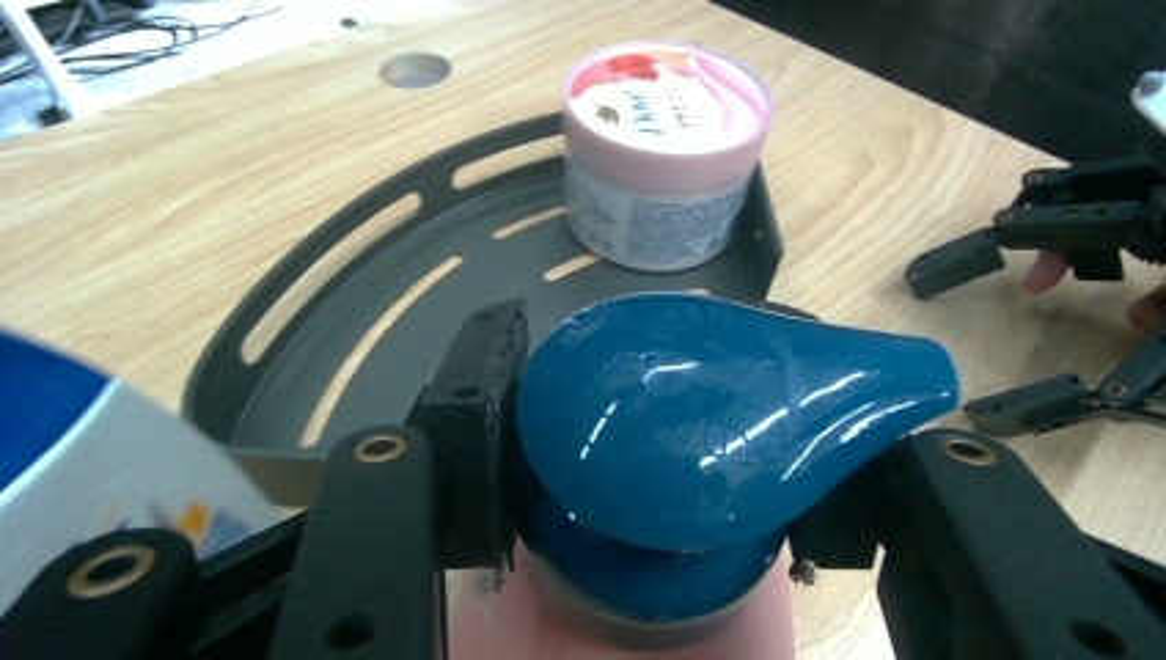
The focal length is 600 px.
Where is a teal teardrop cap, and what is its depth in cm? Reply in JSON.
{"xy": [716, 413], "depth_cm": 7.4}
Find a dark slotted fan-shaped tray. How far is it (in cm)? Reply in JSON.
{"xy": [342, 314], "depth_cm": 27.4}
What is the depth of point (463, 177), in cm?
32.3
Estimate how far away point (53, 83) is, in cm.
128.8
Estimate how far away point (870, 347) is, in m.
0.081
